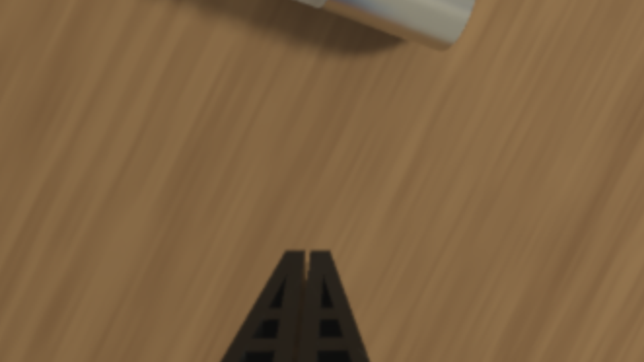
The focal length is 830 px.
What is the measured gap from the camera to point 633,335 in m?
0.284

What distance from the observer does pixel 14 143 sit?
0.232 m

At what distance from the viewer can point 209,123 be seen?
0.241m

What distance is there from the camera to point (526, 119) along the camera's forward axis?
0.261 metres
